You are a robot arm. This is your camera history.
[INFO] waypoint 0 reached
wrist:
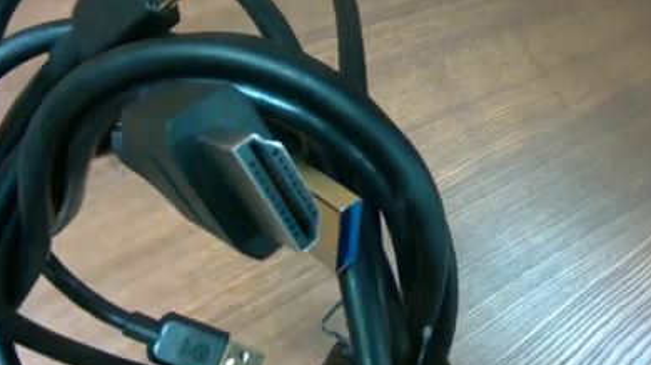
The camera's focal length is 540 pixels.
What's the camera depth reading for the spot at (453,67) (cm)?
45.1
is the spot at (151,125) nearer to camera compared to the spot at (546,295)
Yes
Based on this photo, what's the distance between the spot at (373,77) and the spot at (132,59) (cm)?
35.1
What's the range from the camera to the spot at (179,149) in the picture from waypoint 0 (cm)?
8.6
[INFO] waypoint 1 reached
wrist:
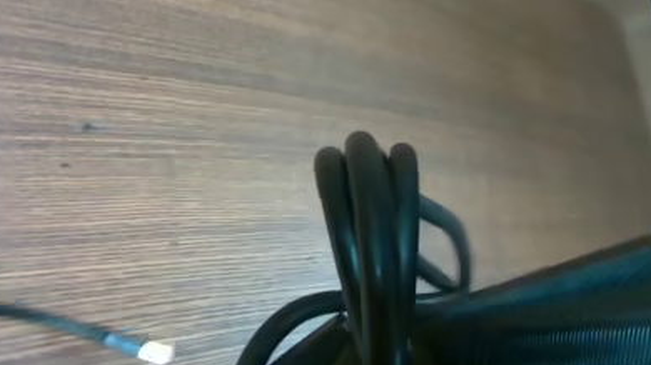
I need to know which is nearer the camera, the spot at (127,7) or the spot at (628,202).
spot at (127,7)
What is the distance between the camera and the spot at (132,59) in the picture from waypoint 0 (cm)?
9.0
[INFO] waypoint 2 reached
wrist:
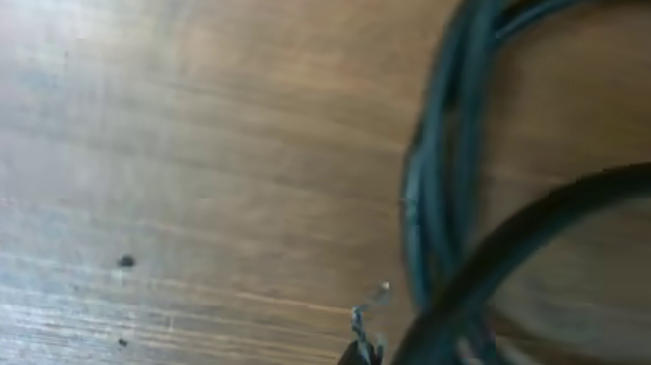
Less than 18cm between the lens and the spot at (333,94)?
Yes
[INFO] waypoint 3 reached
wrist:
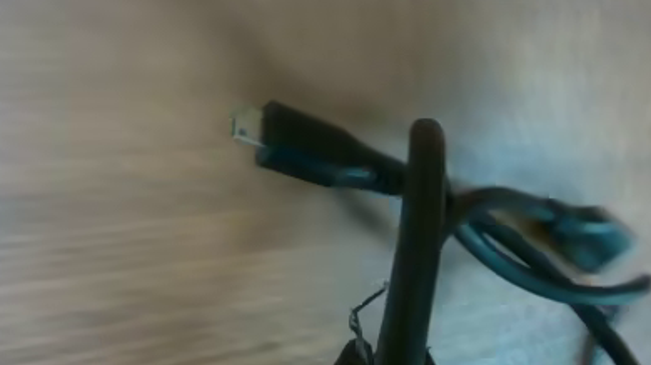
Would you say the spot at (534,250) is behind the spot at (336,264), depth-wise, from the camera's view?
Yes
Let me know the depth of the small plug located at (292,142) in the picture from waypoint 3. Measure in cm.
13.0
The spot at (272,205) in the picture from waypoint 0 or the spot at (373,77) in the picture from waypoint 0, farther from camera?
spot at (373,77) in the picture from waypoint 0
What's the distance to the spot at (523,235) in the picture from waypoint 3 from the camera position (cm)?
17.4
